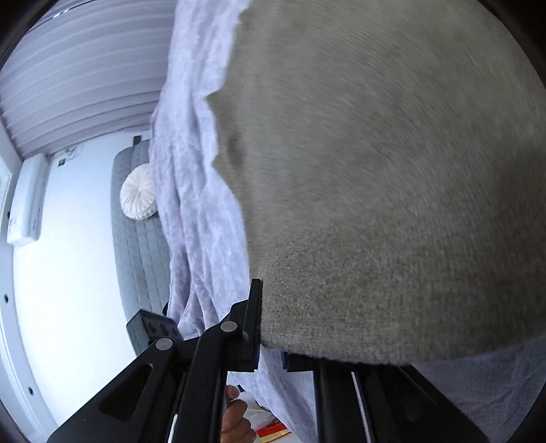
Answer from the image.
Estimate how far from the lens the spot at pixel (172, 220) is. 76.7 cm
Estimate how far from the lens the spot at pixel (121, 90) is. 118.9 cm
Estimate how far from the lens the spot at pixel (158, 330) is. 18.0 cm
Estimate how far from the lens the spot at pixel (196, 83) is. 28.0 cm
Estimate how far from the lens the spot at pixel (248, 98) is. 15.4 cm
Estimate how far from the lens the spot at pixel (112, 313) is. 107.5 cm
